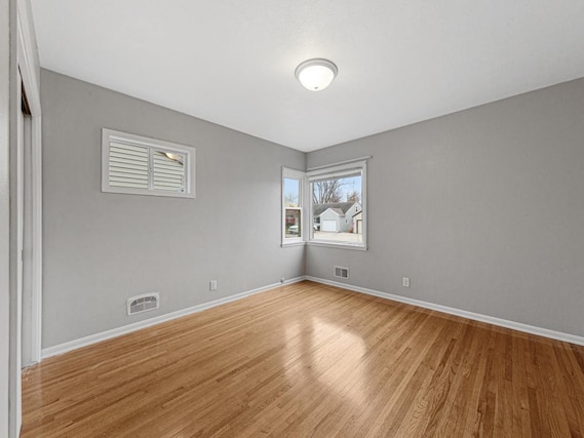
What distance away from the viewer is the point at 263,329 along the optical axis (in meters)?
2.76

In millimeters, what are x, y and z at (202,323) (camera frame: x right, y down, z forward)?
(-1054, 1237, 2921)

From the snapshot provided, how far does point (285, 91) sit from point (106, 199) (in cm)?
224

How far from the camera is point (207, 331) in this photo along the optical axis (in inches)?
107

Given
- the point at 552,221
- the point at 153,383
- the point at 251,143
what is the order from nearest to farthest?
the point at 153,383
the point at 552,221
the point at 251,143

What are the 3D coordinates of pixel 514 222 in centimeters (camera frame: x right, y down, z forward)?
(252, 3, 273)

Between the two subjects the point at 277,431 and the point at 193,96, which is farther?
the point at 193,96

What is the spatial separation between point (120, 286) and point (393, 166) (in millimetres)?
3887

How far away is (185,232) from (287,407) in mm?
2345

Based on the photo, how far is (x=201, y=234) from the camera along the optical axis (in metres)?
3.38

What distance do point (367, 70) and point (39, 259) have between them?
3.39 m

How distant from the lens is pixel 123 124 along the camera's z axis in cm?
273

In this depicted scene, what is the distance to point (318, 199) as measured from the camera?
4.94 metres

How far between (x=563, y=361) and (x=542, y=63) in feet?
8.74

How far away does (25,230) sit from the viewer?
81.9 inches

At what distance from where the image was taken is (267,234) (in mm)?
4265

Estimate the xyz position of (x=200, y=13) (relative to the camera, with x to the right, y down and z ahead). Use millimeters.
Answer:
(-632, -1426, 1709)

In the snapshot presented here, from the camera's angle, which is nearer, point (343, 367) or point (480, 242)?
point (343, 367)

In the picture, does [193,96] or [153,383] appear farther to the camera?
[193,96]

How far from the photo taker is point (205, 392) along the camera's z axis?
5.91 ft

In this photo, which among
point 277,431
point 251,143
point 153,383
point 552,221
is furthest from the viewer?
point 251,143

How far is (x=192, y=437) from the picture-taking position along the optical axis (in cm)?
144

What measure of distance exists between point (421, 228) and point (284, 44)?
285cm
